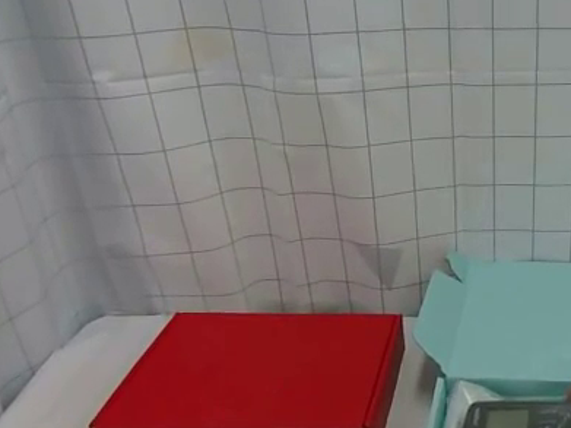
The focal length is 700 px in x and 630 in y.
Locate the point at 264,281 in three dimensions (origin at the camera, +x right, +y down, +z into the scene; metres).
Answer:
(-0.019, 0.084, 0.856)

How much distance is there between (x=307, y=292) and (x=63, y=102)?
32.7 cm

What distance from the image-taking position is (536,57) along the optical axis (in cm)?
66.1

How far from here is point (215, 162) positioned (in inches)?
31.11

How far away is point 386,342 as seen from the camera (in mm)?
694

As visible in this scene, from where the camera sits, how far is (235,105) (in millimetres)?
755

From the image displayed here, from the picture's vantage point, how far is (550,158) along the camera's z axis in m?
0.711

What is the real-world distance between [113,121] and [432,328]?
15.00 inches

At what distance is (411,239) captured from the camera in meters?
0.785

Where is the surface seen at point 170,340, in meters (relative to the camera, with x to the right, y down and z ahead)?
(-0.099, 0.130, 0.751)

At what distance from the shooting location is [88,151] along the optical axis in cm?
78.4

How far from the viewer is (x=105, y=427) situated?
26.48 inches

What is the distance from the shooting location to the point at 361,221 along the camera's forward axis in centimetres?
77.9

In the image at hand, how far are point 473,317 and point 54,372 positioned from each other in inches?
15.67

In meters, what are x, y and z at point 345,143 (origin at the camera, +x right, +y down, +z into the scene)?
(0.058, -0.079, 0.732)
